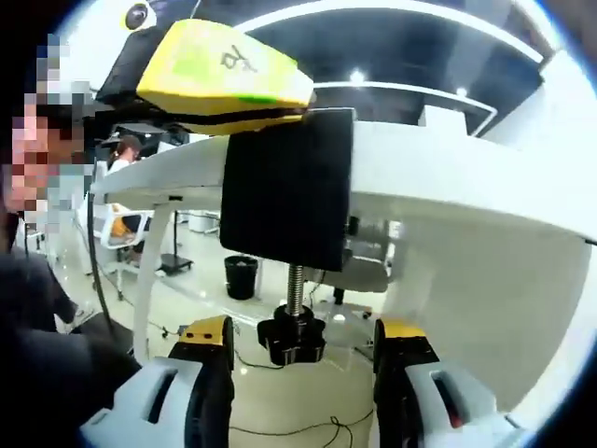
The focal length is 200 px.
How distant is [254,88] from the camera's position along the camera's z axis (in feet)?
0.13

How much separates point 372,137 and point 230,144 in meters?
0.05

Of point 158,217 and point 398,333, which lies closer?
point 398,333

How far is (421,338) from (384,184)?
75mm

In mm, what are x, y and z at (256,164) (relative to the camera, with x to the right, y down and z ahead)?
(-18, -21, 67)

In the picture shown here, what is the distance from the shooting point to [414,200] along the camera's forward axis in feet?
0.19

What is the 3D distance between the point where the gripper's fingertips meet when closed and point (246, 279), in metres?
1.37

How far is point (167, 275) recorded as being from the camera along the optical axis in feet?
4.75

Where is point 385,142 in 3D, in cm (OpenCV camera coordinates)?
(2.5, -2.6, 5.4)

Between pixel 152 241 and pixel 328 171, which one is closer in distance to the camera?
pixel 328 171

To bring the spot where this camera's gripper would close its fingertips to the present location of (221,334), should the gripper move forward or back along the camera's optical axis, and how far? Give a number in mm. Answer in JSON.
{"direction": "back", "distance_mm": 48}

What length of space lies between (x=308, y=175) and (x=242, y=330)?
1161mm

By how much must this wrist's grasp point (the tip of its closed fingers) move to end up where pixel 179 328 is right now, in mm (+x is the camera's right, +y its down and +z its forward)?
(-722, 524, 690)

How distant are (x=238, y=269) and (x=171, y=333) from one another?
68.6 cm

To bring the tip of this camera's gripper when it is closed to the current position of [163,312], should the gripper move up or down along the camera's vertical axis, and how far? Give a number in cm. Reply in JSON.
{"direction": "down", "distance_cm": 50.8}

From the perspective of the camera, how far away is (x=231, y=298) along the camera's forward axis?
134.2 centimetres

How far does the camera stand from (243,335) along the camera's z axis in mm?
921

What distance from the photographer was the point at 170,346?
65.4 centimetres

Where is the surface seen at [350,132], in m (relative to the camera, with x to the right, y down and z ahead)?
(0.013, -0.029, 0.055)

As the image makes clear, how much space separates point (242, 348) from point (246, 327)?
0.20m

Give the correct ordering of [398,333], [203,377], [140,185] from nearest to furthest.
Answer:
[203,377]
[398,333]
[140,185]

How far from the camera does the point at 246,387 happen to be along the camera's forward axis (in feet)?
1.84

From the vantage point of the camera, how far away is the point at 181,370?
0.153 feet

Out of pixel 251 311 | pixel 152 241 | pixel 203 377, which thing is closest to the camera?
pixel 203 377

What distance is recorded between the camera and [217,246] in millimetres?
2810

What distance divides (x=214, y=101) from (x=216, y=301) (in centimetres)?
146.9
